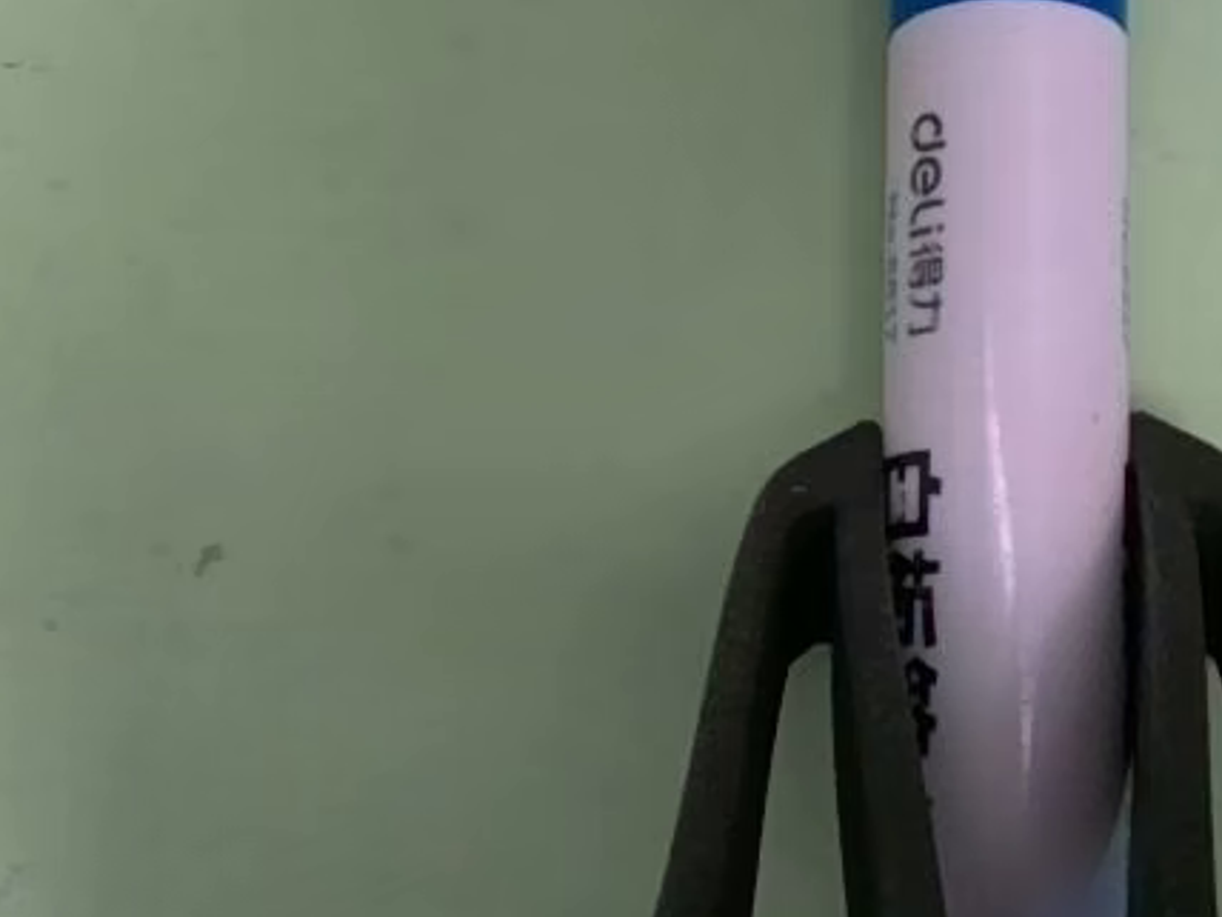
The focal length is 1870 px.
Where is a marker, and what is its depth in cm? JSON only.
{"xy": [1006, 367], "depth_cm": 11.7}
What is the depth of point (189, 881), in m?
0.132
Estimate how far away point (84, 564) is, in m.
0.134
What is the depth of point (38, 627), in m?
0.133
